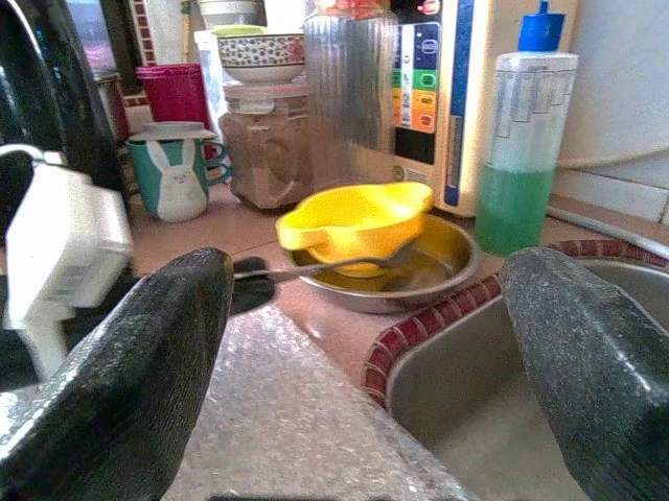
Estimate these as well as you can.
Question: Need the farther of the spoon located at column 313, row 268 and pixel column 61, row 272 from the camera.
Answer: The spoon located at column 313, row 268 is more distant.

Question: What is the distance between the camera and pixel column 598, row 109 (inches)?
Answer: Maybe 17.6 in.

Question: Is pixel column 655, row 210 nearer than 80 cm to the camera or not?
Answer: yes

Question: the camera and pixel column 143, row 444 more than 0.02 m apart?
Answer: yes

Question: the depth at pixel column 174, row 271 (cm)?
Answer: That's 8.0 cm.

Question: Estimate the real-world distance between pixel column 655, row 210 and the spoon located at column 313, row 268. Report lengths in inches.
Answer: roughly 14.9 in

